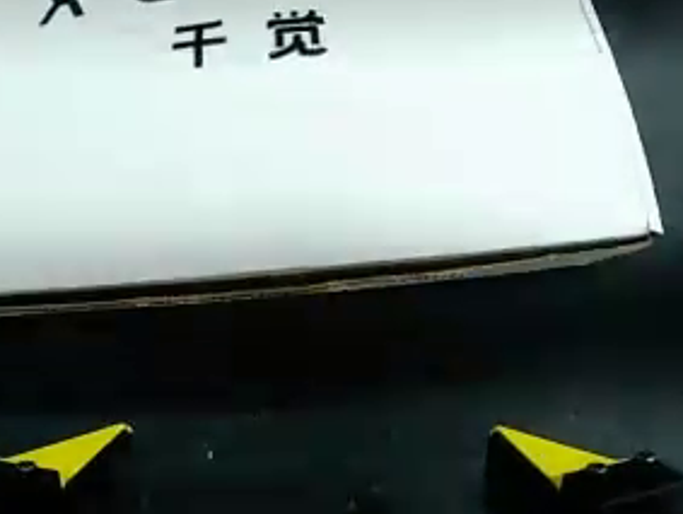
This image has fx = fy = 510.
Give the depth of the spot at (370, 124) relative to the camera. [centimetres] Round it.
Roughly 11 cm
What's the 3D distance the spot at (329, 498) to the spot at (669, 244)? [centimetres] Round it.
Roughly 14 cm
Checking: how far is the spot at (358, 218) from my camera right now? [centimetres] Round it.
Roughly 11 cm
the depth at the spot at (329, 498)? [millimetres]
Roughly 134 mm
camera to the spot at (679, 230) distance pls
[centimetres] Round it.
Roughly 16 cm
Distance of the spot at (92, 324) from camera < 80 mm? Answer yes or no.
No
